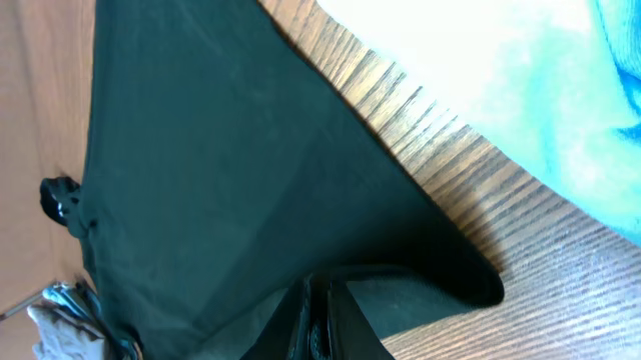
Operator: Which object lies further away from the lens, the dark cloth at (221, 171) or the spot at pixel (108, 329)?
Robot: The spot at pixel (108, 329)
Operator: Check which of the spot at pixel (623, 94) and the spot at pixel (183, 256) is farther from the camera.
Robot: The spot at pixel (183, 256)
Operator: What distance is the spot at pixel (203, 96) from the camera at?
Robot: 22.4 cm
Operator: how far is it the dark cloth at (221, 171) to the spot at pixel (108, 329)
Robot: 50.6 cm
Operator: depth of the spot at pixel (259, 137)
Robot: 20.4 cm
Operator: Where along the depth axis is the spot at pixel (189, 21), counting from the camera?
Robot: 20.7 cm
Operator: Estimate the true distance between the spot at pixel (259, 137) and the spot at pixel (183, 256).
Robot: 19.8 cm
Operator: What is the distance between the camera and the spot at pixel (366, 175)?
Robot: 16.9 cm
